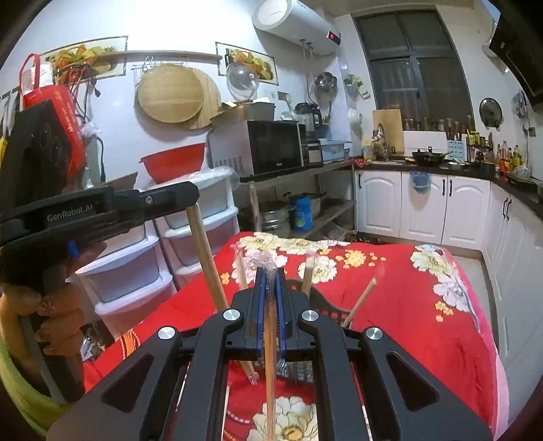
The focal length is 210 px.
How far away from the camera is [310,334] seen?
2.80 inches

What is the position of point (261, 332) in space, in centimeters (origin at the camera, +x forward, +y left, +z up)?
(7.1, 0.3, -4.2)

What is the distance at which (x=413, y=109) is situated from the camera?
158.9cm

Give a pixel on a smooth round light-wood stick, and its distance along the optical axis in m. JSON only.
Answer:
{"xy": [207, 258], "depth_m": 0.150}

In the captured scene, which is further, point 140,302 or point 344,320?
point 140,302

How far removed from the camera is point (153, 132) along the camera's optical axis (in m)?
0.85

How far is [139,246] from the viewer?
0.61 meters

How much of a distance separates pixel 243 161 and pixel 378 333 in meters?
0.92

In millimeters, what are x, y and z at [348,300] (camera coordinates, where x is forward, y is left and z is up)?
(409, -171, -169)

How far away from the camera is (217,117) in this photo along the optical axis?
968 mm

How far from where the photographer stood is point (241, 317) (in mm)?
76

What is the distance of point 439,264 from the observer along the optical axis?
1.421ft

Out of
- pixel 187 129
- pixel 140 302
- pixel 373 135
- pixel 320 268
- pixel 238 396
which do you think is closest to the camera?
pixel 238 396

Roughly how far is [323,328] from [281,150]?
3.389 ft

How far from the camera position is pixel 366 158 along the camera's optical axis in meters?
1.95

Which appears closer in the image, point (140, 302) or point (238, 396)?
point (238, 396)

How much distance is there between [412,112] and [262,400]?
2532 mm

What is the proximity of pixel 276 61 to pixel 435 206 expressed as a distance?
175.7 cm
